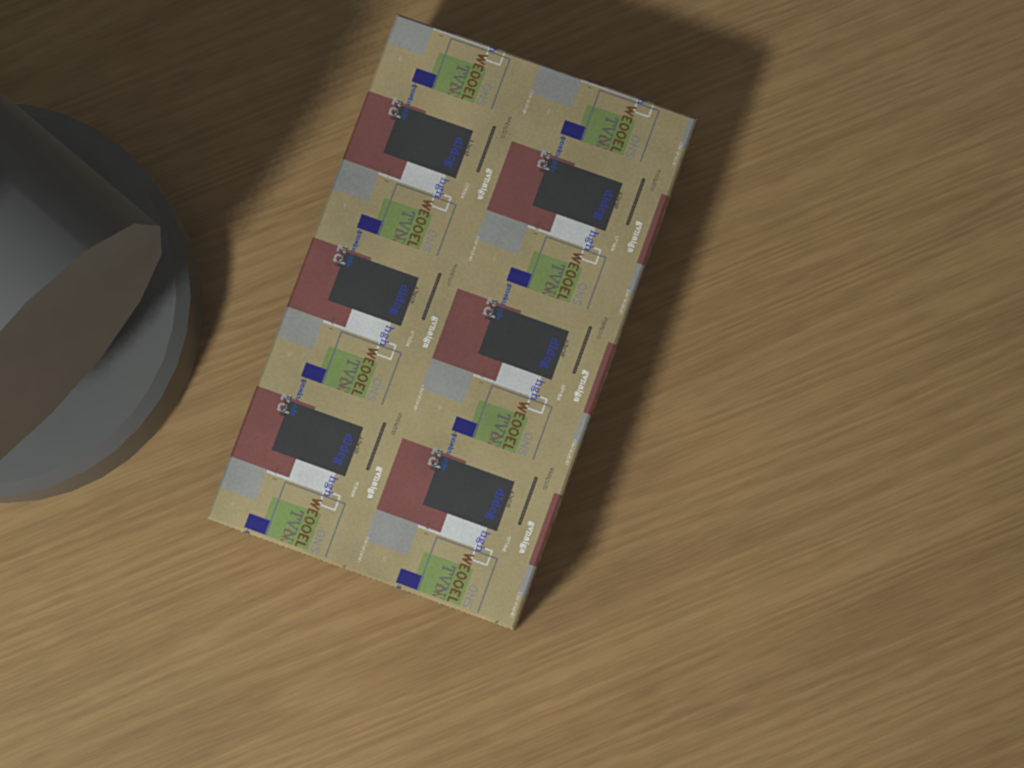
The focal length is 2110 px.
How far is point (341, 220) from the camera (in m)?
0.667
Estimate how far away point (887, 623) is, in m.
0.706
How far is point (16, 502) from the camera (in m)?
0.715
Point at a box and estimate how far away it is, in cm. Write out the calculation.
Location: (454, 321)
Edge pixels: (360, 574), (545, 66)
Size in pixels = √((545 - 360)² + (574 - 66)²) = 541 px
Physical size ≈ 17.1 cm
Depth = focal length × physical size / size in pixels = 2110 × 17.1 / 541 = 66.7 cm
